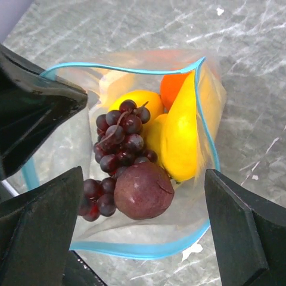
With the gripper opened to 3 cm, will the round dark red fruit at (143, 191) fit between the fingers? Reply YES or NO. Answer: NO.
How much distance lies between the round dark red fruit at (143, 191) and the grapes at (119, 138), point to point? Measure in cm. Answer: 6.2 cm.
